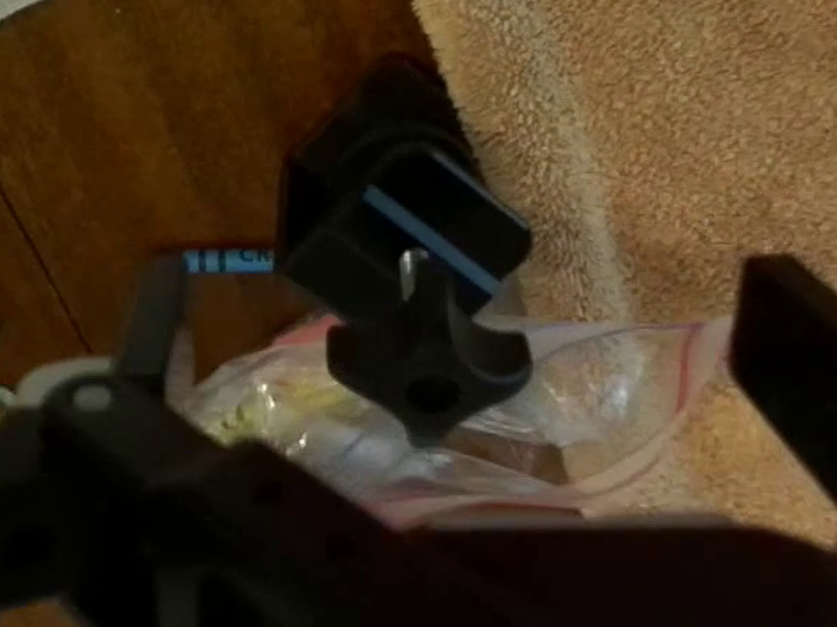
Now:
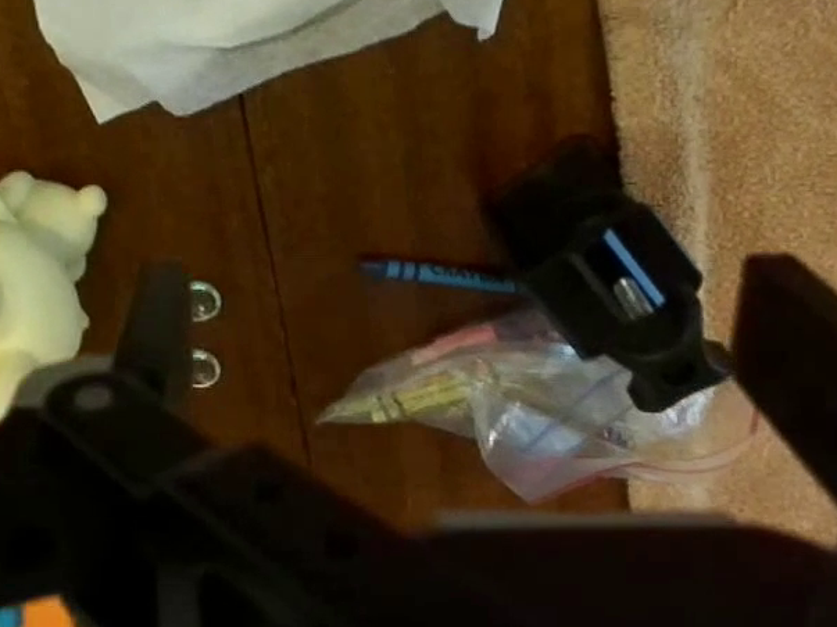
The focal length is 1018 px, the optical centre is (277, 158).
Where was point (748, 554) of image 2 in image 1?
on the gripper
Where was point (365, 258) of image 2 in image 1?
[158, 252]
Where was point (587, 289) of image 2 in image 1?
[370, 269]
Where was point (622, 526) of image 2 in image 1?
on the gripper
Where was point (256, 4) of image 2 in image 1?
out of view
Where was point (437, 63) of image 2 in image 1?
out of view
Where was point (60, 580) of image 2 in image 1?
on the gripper
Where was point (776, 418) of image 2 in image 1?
on the gripper
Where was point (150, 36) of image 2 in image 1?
out of view
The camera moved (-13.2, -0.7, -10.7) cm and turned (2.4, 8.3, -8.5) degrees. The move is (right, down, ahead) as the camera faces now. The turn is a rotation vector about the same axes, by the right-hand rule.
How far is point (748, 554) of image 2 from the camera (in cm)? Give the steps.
Same point in image 1: it moves with the camera, so can't triangulate
Depth by eye ≈ 9.2 cm
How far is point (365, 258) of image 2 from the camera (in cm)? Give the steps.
Same point in image 1: (158, 252)
Lens distortion: small
Without the rotation = (158, 252) rotated by (-2.4, -8.3, 8.5) degrees = (-12, 268)
Parallax in x = -12 − 365 = -377 px
Pixels from centre = -12 − 277 = -289 px
Depth = (focal length × move right − pixels from centre × move ahead) / parallax = (1018 × (-13.2) − (-289) × (-10.7)) / (-377) = (-13437.6 − 3092.3) / (-377) = -16529.9 / (-377) = 43.8 cm
